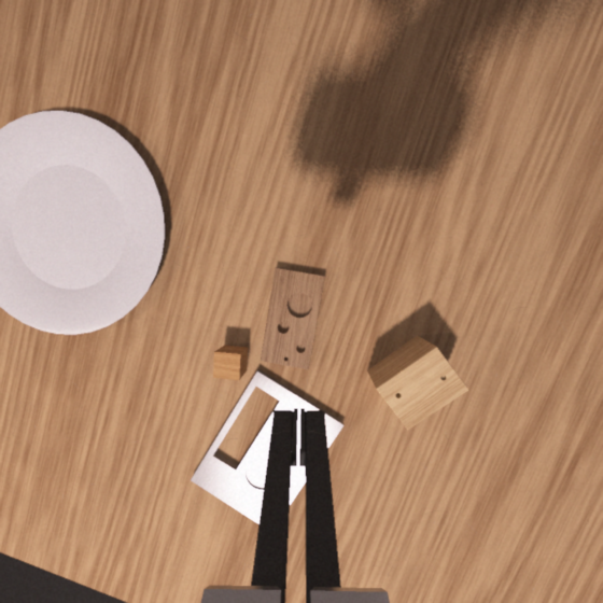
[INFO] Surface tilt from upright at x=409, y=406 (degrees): 90
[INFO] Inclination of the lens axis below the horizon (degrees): 84
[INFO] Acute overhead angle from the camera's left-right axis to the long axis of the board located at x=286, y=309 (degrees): 80
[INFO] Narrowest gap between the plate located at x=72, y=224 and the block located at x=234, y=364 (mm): 106
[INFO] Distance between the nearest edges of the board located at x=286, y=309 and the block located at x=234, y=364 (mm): 18
